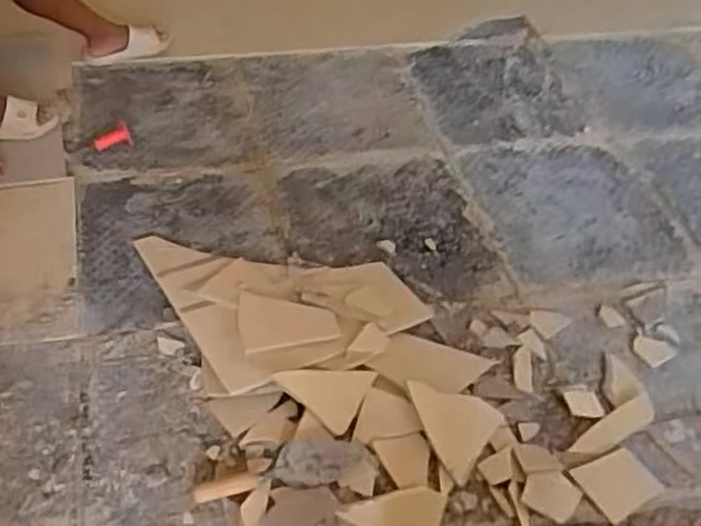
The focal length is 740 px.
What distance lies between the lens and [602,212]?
6.501 ft

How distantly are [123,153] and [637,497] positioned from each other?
1.36 metres

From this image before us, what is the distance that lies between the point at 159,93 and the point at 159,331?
2.827ft

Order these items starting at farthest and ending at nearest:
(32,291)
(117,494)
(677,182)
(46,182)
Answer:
1. (677,182)
2. (46,182)
3. (32,291)
4. (117,494)

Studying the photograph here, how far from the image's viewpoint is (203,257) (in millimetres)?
1686

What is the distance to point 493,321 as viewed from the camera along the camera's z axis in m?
1.72

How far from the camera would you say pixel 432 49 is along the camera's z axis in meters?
2.35

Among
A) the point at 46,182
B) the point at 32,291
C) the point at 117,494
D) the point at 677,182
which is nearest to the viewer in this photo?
the point at 117,494

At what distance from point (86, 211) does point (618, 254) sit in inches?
50.22

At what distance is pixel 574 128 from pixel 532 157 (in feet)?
0.62

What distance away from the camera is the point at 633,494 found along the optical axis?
1.49 meters

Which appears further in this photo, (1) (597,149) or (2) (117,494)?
(1) (597,149)

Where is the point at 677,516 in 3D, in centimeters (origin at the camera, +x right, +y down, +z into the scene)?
(60.5, 48.4, 157.7)

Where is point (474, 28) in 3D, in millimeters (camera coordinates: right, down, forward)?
(379, -757, 2503)

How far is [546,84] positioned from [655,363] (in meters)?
0.95

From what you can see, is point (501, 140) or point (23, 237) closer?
point (23, 237)

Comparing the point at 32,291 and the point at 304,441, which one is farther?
the point at 32,291

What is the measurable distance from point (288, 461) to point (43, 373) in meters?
0.52

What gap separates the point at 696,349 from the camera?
1754mm

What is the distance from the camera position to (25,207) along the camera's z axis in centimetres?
170.6

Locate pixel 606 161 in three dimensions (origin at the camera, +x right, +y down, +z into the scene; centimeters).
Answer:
(64.8, -27.0, 211.0)

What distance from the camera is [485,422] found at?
4.991ft

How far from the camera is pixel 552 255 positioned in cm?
189.1
